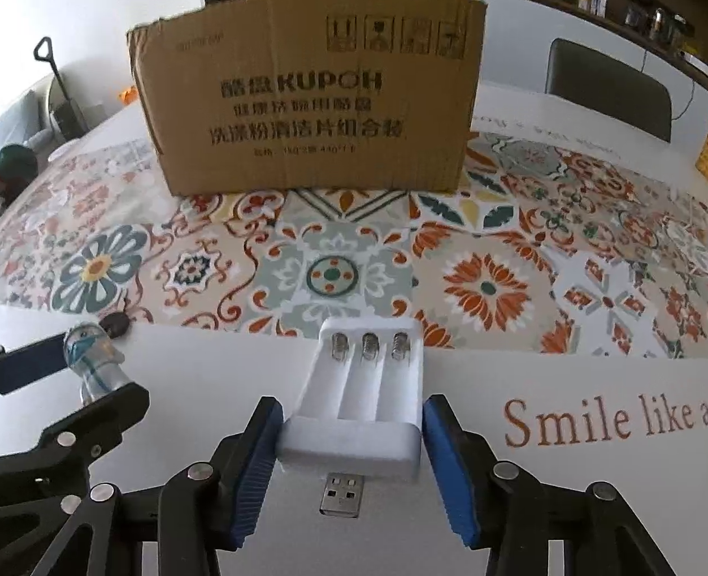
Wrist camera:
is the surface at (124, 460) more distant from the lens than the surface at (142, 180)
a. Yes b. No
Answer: b
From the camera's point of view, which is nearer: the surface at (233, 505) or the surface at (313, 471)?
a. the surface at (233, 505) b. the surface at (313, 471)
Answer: a
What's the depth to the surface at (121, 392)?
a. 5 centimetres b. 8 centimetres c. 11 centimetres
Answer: c
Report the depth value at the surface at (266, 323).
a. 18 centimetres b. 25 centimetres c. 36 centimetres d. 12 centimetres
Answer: a
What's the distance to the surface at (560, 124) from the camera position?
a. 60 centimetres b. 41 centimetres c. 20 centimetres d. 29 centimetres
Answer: b
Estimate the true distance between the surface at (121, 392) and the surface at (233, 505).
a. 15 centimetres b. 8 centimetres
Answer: b
